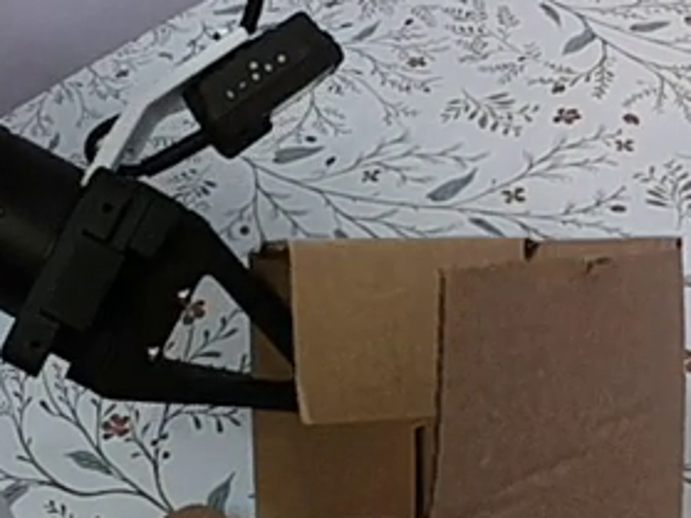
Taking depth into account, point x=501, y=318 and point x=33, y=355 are 6.6 in apart.
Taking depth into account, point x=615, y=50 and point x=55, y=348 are 17.0 in apart.
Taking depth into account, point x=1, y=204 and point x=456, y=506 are 7.8 in apart.
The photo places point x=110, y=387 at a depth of 10.2 in.
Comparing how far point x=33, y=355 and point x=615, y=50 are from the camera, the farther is point x=615, y=50.
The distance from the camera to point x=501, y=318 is 4.3 in.
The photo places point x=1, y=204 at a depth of 9.9 in.
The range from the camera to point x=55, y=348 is 9.8 in.
